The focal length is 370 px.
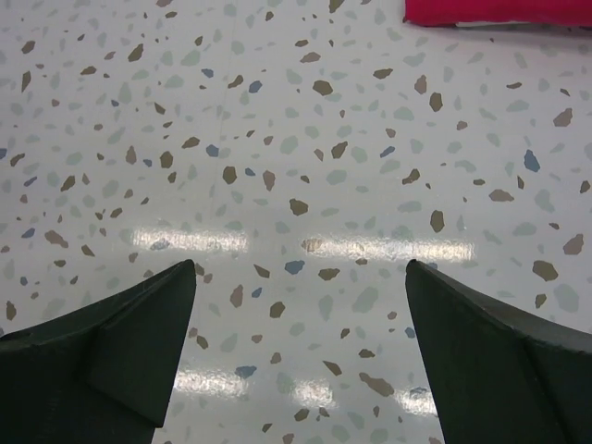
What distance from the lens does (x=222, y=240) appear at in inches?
13.75

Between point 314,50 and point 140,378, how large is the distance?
365 millimetres

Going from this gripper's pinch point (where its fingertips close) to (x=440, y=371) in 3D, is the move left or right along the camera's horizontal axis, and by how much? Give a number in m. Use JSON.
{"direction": "right", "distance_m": 0.044}

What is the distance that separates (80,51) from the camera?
416mm

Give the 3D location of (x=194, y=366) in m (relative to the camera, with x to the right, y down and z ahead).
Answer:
(-0.099, 0.126, 0.328)

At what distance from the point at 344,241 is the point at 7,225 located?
354mm

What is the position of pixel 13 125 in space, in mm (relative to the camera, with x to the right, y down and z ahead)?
(-327, -116, 406)

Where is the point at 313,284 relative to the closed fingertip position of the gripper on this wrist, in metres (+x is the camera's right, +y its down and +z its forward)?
(0.010, 0.034, 0.182)

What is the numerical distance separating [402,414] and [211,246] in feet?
0.74

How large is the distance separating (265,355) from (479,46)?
0.36 metres

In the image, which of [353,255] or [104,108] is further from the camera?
[104,108]

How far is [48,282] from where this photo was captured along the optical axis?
0.36m

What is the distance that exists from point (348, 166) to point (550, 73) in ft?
0.70

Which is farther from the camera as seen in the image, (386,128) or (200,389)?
(386,128)

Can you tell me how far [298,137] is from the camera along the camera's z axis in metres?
0.36

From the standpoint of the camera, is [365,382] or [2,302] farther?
[2,302]

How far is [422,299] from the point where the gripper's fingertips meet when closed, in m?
0.05

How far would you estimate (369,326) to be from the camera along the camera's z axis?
1.043 ft

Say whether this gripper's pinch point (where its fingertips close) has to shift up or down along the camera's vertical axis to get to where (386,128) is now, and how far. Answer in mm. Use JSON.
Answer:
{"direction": "up", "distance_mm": 115}

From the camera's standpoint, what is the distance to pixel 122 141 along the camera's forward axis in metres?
0.38

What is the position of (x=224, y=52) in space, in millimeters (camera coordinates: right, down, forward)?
(-86, -190, 392)

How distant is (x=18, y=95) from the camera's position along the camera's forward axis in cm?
41.3

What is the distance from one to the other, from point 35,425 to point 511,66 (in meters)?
0.43

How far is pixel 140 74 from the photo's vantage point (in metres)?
0.40

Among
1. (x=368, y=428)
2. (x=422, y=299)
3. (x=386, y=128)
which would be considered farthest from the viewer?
(x=386, y=128)

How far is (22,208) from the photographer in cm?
38.2

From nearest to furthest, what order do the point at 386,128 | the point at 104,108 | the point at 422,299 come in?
1. the point at 422,299
2. the point at 386,128
3. the point at 104,108
